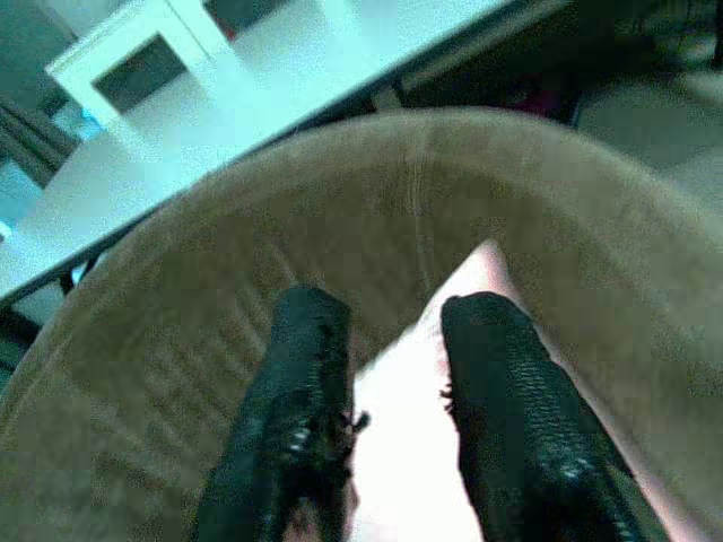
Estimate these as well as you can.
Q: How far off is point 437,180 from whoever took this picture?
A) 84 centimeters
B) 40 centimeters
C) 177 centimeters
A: B)
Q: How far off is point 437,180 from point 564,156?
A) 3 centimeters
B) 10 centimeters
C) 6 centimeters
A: B)
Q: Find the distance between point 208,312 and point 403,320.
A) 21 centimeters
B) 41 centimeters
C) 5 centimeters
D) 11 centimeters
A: A)
